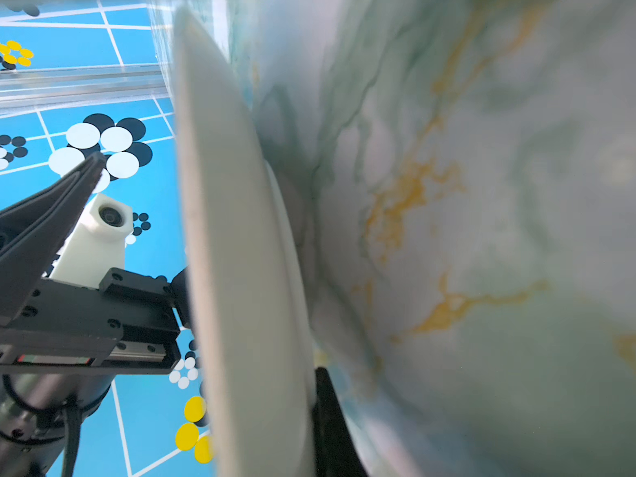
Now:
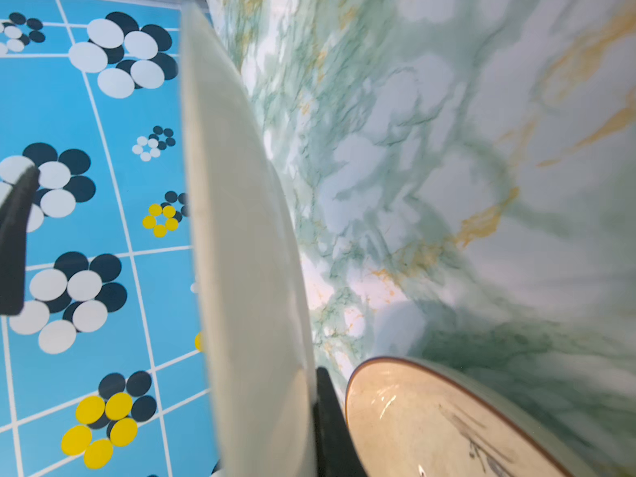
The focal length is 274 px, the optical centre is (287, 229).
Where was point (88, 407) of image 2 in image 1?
out of view
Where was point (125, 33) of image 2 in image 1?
[101, 131]
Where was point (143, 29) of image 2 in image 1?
[118, 124]
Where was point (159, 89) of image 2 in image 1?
[133, 177]
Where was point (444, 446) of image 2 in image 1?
out of view
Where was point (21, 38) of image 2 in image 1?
[6, 156]
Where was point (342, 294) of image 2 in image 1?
hidden
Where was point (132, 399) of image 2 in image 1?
out of view
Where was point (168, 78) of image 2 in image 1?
[142, 165]
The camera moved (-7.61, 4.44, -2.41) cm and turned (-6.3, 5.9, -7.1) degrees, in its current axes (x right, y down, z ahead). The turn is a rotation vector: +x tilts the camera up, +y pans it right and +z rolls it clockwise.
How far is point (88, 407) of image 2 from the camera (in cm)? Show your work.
In image 1: out of view, so can't triangulate
Estimated depth ~ 31.1 cm
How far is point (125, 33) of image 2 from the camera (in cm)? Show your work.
In image 1: (101, 131)
Lens distortion: small, but non-square pixels can throw off triangulation
Estimated depth ~ 41.9 cm
